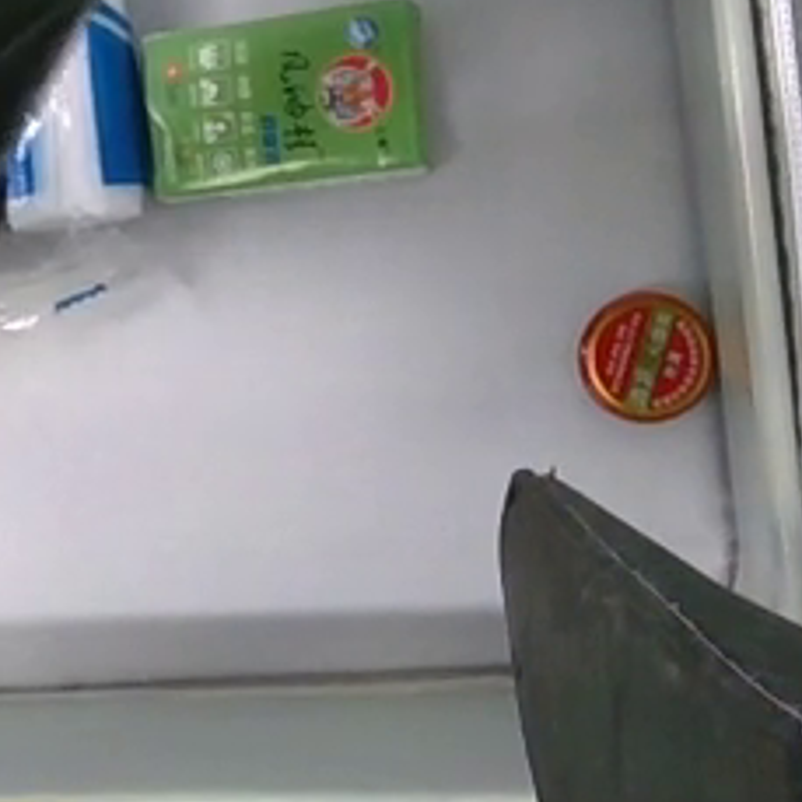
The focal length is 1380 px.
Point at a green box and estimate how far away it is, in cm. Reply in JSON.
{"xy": [295, 99], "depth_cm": 28.3}
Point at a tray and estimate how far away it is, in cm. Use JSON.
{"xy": [155, 562], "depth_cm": 30.8}
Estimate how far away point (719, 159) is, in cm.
26.0
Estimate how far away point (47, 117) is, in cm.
28.6
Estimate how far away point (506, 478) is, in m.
0.285
